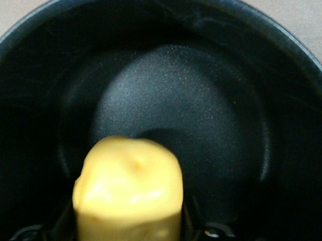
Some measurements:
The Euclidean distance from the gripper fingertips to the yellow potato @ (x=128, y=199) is 0.040 metres.
